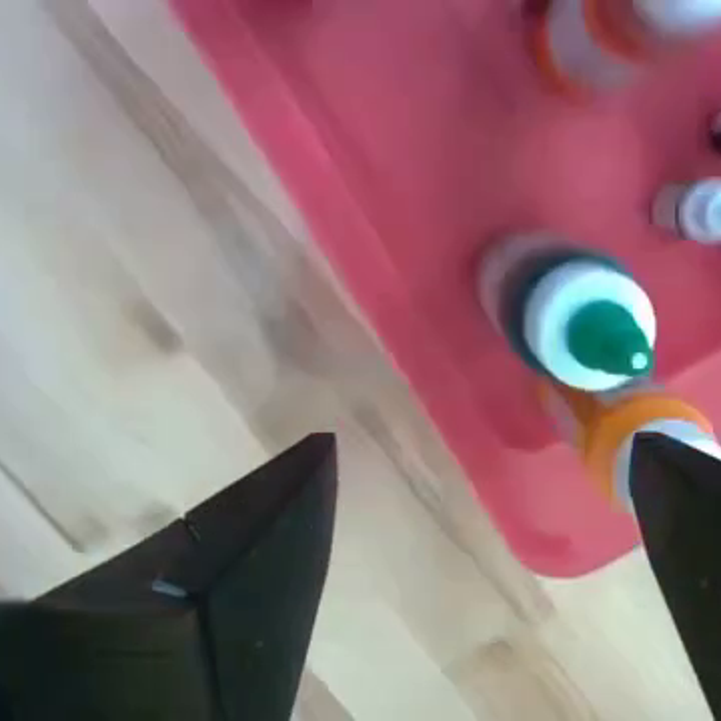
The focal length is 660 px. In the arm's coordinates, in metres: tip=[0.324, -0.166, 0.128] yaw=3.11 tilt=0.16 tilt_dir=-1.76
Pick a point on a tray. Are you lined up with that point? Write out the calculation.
Tray: at (403, 201)
Going straight down, the gripper lands at: (457, 332)
Gap right in the picture ~ -0.020 m
Gap up in the picture ~ 0.047 m
Picture right, in the arm's axes = (cos(yaw), sin(yaw)) = (cos(3.11), sin(3.11)) = (-1.000, 0.032)
Picture up, in the arm's axes = (-sin(yaw), cos(yaw)) = (-0.032, -1.000)
Move = gap right * picture right + gap up * picture up = -0.020 * (-1.000, 0.032) + 0.047 * (-0.032, -1.000) = (0.018, -0.048) m
Goal = tip + move = (0.324, -0.166) + (0.018, -0.048) = (0.342, -0.214) m
Length of the move = sqrt(0.018**2 + (-0.048)**2) = 0.051 m
Lined up (within 0.02 m)? 0.051 >= 0.02, so no
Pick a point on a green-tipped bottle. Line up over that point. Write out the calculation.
Green-tipped bottle: at (585, 325)
Going straight down, the gripper lands at: (457, 332)
Gap right in the picture ~ 0.021 m
Gap up in the picture ~ 0.019 m
Picture right, in the arm's axes = (cos(yaw), sin(yaw)) = (cos(3.11), sin(3.11)) = (-1.000, 0.032)
Picture up, in the arm's axes = (-sin(yaw), cos(yaw)) = (-0.032, -1.000)
Move = gap right * picture right + gap up * picture up = 0.021 * (-1.000, 0.032) + 0.019 * (-0.032, -1.000) = (-0.022, -0.018) m
Goal = tip + move = (0.324, -0.166) + (-0.022, -0.018) = (0.302, -0.184) m
Length of the move = sqrt((-0.022)**2 + (-0.018)**2) = 0.028 m
Already lined up (within 0.02 m)? 0.028 >= 0.02, so no
